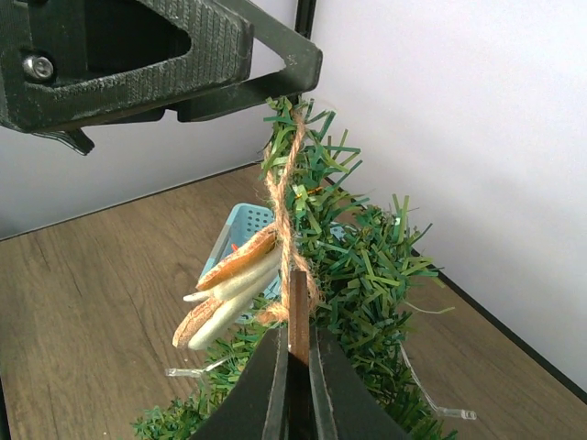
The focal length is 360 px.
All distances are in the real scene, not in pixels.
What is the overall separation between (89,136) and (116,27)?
0.665 metres

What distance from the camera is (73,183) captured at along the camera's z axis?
0.734 meters

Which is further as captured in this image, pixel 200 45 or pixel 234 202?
pixel 234 202

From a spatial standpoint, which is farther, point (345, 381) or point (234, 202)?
point (234, 202)

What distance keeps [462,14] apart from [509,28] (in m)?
0.078

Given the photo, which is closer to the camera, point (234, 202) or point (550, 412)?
point (550, 412)

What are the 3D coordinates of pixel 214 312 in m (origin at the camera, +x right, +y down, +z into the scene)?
(-0.031, 0.036, 0.141)

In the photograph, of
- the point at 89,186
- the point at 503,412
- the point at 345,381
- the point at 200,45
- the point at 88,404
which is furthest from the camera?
the point at 89,186

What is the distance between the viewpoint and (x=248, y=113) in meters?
0.903

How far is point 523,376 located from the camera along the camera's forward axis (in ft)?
1.907

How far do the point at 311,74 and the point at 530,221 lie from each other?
1.918ft

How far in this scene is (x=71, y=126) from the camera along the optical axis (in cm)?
11.5

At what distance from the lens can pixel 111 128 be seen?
713 millimetres

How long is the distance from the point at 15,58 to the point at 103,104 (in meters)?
0.028

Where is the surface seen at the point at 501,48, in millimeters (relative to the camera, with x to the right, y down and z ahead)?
(312, -256, 528)

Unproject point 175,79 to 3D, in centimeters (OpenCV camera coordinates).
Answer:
(-3.3, -3.9, 10.0)

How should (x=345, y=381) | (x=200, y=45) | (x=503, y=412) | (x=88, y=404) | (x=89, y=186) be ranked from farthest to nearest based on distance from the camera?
(x=89, y=186) > (x=503, y=412) > (x=88, y=404) > (x=200, y=45) > (x=345, y=381)

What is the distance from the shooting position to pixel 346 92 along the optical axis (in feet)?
2.620

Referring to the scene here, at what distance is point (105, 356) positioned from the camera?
520mm

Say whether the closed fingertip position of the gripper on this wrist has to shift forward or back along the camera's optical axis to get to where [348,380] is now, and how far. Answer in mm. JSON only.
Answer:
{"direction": "back", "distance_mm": 31}

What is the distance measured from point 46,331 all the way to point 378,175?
68.3cm

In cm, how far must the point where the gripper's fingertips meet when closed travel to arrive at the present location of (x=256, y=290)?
3.9

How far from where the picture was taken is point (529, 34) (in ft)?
1.623

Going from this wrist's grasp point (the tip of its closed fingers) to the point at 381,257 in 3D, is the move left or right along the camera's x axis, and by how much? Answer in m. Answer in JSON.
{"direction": "right", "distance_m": 0.031}

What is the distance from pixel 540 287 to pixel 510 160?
0.221 m

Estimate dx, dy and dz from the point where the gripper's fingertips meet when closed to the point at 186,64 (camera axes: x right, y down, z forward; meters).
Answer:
(-0.030, -0.077, 0.002)

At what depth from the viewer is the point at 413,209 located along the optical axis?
75.8cm
